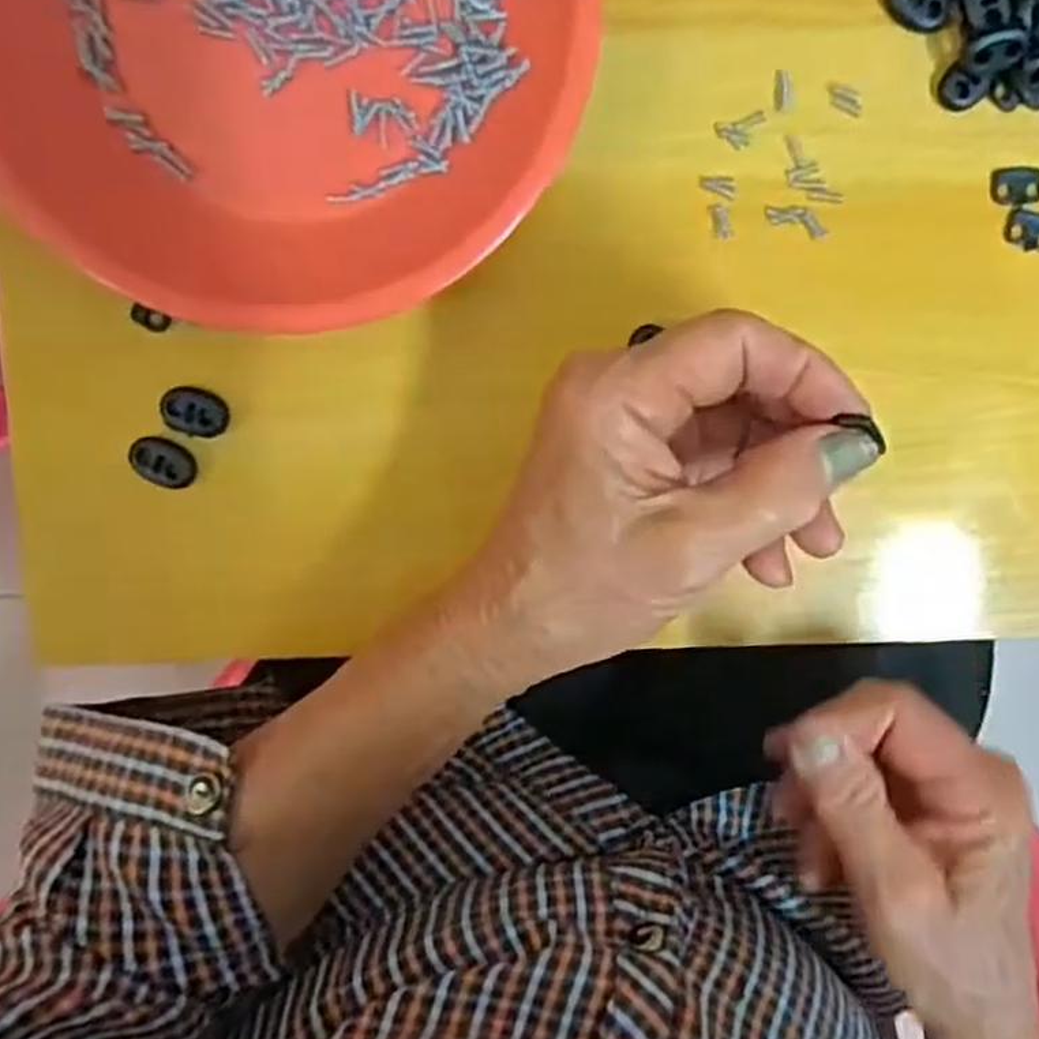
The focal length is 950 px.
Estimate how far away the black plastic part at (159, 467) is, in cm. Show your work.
Endpoints: (128, 463), (198, 463)
Real size ≈ 2.4 cm
Size in pixels = 198 − 128 = 70 px
Distance from the camera = focal length × real size ÷ size in pixels = 950 × 2.4 ÷ 70 = 32.6 cm
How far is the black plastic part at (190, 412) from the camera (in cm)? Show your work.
Endpoints: (159, 413), (231, 414)
Real size ≈ 2.4 cm
Size in pixels = √((231 − 159)² + (414 − 413)²) = 72 px
Distance from the camera = focal length × real size ÷ size in pixels = 950 × 2.4 ÷ 72 = 31.7 cm
